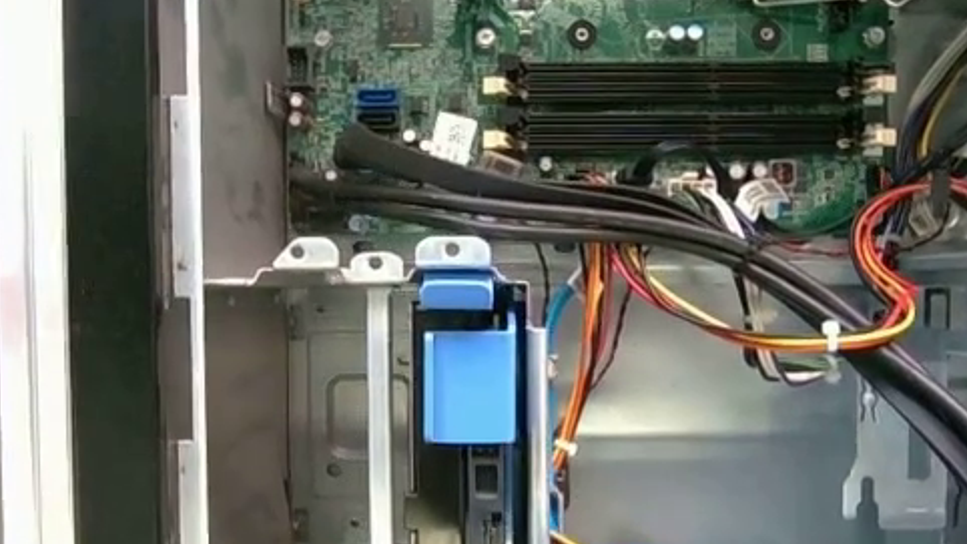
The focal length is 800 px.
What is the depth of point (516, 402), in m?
0.193
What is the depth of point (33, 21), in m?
0.341
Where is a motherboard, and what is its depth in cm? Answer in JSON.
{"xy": [526, 3], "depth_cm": 31.9}
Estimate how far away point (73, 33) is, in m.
0.167
